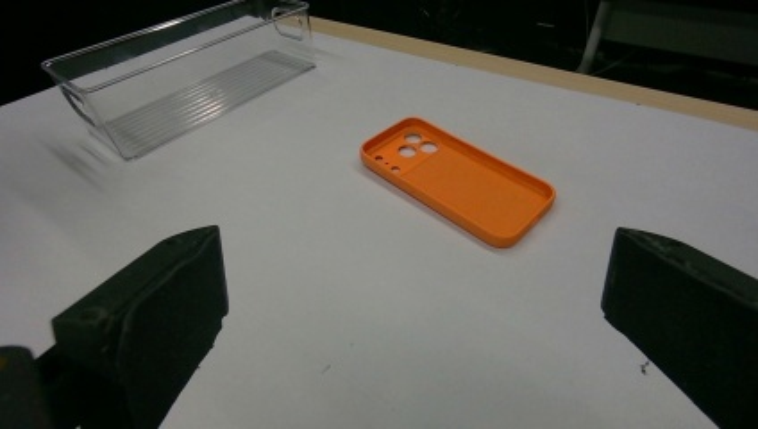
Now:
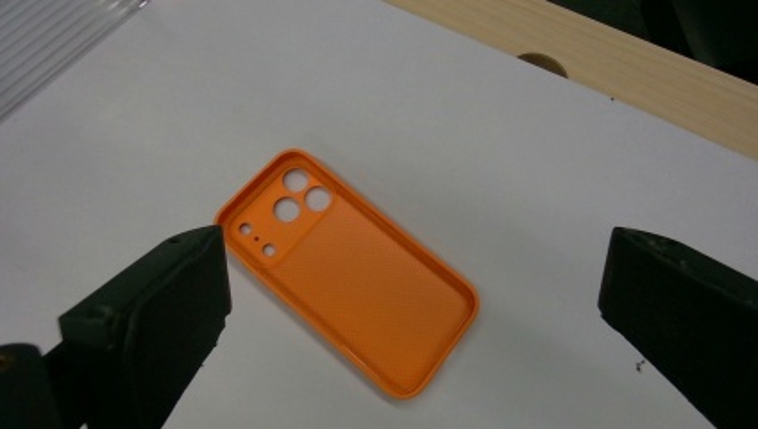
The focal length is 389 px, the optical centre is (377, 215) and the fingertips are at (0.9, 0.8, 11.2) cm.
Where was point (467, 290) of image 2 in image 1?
[545, 188]
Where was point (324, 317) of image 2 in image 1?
[437, 202]
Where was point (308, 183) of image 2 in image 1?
[421, 139]
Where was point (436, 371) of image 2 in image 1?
[523, 232]
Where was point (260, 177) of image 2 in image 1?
[390, 131]
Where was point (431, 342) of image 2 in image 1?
[519, 216]
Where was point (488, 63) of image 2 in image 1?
[544, 88]
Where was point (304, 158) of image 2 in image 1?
[421, 123]
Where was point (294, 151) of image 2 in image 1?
[414, 118]
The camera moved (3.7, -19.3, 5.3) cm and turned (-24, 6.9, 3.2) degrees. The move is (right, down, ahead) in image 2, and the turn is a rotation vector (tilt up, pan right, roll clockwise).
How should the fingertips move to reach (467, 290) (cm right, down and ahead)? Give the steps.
In image 1: (545, 188)
Lens distortion: small
With the camera's turn undone = (545, 188) rotated by (24, -6.9, -3.2) degrees = (503, 5)
Shift in y = 5 − 290 = -285 px
Pixels from centre = 5 − 215 = -210 px
Depth = (focal length × move down − pixels from centre × move ahead) / shift = (389 × (-19.3) − (-210) × 5.3) / (-285) = (-7507.7 − (-1113)) / (-285) = -6394.7 / (-285) = 22.4 cm
Right of the camera = (x − centre x) × depth / focal length = (467 − 377) × 22.4 / 389 = 5.2 cm
Down from the camera = (y − centre y) × depth / focal length = (290 − 215) × 22.4 / 389 = 4.3 cm
Offset = (right, down, depth) − fingertips = (5.2, 4.3, 22.4) − (0.9, 0.8, 11.2) = (4.3, 3.5, 11.2) cm
Between the fingers? no
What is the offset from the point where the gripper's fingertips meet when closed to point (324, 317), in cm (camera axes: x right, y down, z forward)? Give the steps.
In image 1: (437, 202)
Lens distortion: small
With the camera's turn undone = (437, 202) rotated by (24, -6.9, -3.2) degrees = (387, 25)
Shift in y = 25 − 317 = -292 px
Pixels from centre = 25 − 215 = -190 px
Depth = (focal length × move down − pixels from centre × move ahead) / shift = (389 × (-19.3) − (-190) × 5.3) / (-292) = (-7507.7 − (-1007)) / (-292) = -6500.7 / (-292) = 22.3 cm
Right of the camera = (x − centre x) × depth / focal length = (324 − 377) × 22.3 / 389 = -3.0 cm
Down from the camera = (y − centre y) × depth / focal length = (317 − 215) × 22.3 / 389 = 5.8 cm
Offset = (right, down, depth) − fingertips = (-3.0, 5.8, 22.3) − (0.9, 0.8, 11.2) = (-3.9, 5.0, 11.1) cm
Between the fingers? no
